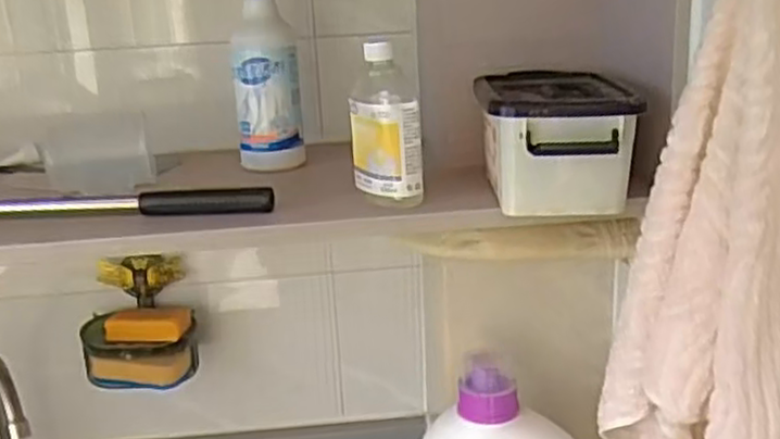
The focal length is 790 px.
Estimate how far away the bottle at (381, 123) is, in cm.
68.5
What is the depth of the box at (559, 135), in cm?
68.6
